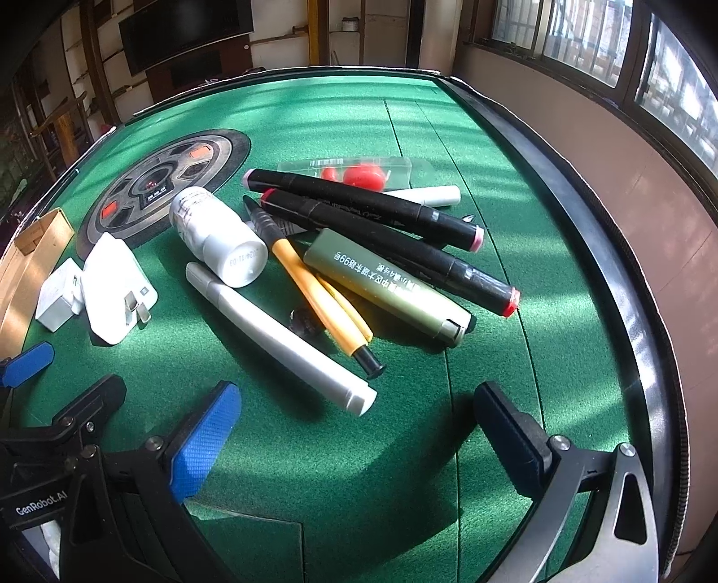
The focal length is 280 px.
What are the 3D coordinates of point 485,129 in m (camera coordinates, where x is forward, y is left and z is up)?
(0.282, -0.168, 0.228)

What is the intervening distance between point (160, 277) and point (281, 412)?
4.84 inches

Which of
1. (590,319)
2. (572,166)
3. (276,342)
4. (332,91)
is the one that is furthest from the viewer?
(332,91)

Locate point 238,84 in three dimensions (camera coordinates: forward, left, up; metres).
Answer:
(0.420, 0.261, 0.477)

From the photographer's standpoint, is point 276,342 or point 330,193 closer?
point 276,342

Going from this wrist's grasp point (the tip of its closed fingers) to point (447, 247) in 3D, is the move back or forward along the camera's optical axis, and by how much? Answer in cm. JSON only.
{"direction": "forward", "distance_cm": 3.0}

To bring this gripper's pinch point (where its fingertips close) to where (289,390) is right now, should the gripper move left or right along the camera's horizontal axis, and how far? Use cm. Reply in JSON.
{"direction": "left", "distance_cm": 3.1}

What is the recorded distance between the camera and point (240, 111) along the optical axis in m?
0.317

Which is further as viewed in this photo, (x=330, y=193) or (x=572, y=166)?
(x=572, y=166)

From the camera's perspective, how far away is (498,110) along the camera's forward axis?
0.315 m

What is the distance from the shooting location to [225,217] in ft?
0.434

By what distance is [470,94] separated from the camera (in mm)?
368

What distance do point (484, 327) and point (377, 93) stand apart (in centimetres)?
40.9

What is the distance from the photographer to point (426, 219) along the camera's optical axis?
137 millimetres

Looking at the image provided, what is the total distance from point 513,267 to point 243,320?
0.514 ft

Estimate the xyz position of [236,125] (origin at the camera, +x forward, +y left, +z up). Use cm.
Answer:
(28.2, 15.9, 23.2)

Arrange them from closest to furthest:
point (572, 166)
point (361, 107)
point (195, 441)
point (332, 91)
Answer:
point (195, 441) < point (572, 166) < point (361, 107) < point (332, 91)

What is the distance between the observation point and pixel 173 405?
0.107m

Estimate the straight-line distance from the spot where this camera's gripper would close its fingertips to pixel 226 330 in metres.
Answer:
0.072

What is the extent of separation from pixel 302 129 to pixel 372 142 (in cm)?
8.7

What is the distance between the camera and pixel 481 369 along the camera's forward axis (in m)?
0.120

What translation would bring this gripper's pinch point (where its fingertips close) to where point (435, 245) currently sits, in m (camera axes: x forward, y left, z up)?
(0.017, -0.042, 0.068)

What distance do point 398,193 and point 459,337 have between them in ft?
0.328

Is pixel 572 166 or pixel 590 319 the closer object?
pixel 590 319

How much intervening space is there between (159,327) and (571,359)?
0.238 meters

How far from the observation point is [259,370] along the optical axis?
4.70 inches

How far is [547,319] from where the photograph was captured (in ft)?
0.440
